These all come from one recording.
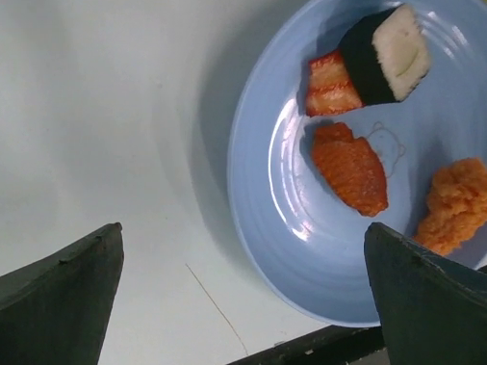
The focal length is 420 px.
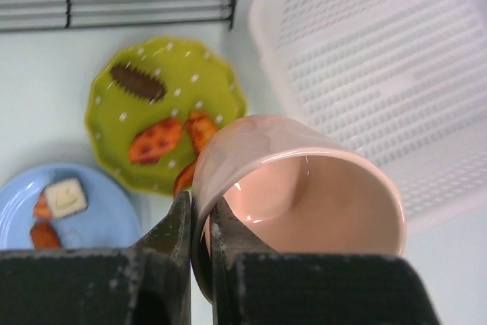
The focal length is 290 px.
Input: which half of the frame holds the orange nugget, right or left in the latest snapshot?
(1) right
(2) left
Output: 2
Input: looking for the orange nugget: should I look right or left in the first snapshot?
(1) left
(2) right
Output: 2
